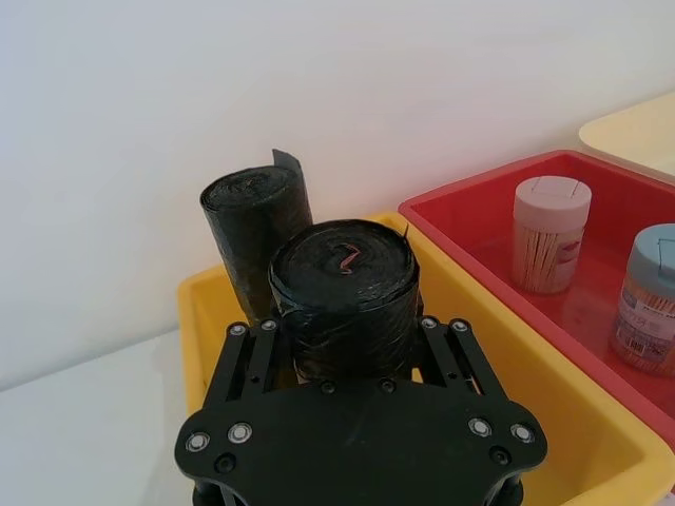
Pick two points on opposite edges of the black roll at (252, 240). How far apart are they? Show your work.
Actual size ≈ 4.6 cm
Edges: (221, 253), (311, 218)
Apparent size = √((311 − 221)² + (253 − 218)²) = 97 px
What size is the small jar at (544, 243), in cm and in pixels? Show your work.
Actual size ≈ 9.0 cm
Edges: (537, 292), (556, 176)
Apparent size = √((556 − 537)² + (292 − 176)²) = 118 px
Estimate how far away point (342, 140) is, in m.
0.355
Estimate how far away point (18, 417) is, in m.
0.321
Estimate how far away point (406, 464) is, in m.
0.092
